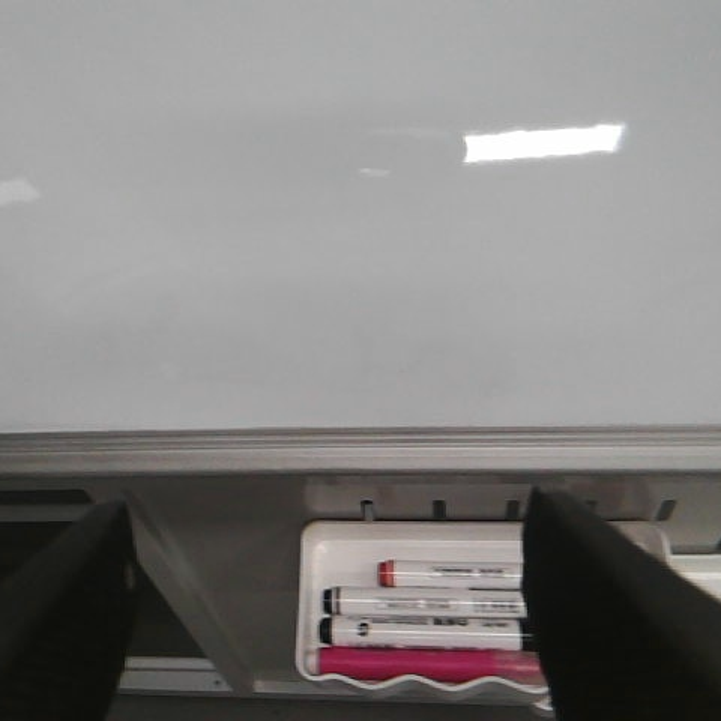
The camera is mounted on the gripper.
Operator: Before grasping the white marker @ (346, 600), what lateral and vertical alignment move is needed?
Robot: In its own frame, the gripper should go toward the white marker @ (346, 600) by 1.1 centimetres right and 19.9 centimetres down.
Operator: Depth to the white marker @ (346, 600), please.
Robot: From the look of it, the white marker @ (346, 600) is 40.0 centimetres from the camera.
